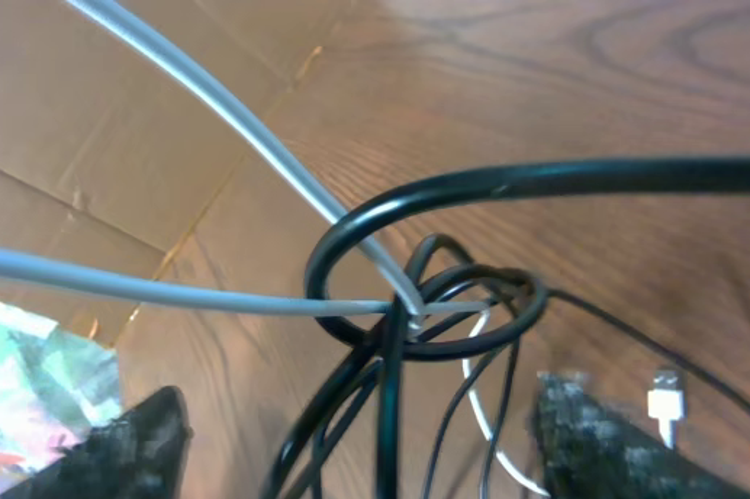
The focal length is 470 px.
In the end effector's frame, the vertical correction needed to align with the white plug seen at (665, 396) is 10 centimetres down.
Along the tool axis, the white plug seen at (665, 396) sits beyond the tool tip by 13 centimetres.
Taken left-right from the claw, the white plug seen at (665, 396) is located 17 centimetres to the right.
